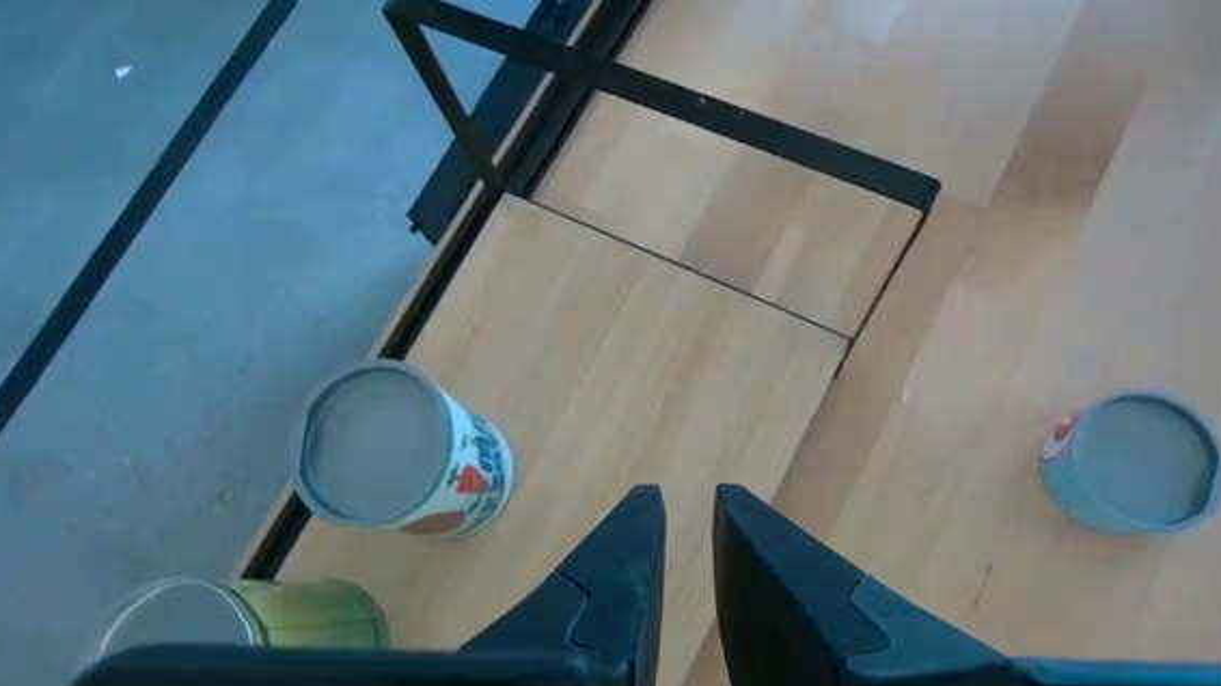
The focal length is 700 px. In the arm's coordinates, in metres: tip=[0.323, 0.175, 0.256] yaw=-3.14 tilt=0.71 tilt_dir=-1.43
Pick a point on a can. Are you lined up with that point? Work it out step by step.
Can: pixel (404, 460)
Spot straight below the gripper: (702, 613)
Gap right in the image ≈ -0.109 m
Gap up in the image ≈ 0.049 m
Image right, in the arm's axes = (cos(yaw), sin(yaw)) = (cos(-3.14), sin(-3.14)) = (-1.000, -0.002)
Image up, in the arm's axes = (-sin(yaw), cos(yaw)) = (0.002, -1.000)
Move = gap right · image right + gap up · image up = -0.109 · (-1.000, -0.002) + 0.049 · (0.002, -1.000) = (0.109, -0.049) m
Goal = tip + move = (0.323, 0.175) + (0.109, -0.049) = (0.432, 0.126) m
Length of the move = √(0.109² + (-0.049)²) = 0.120 m
Lined up (within 0.02 m)? 0.120 ≥ 0.02, so no
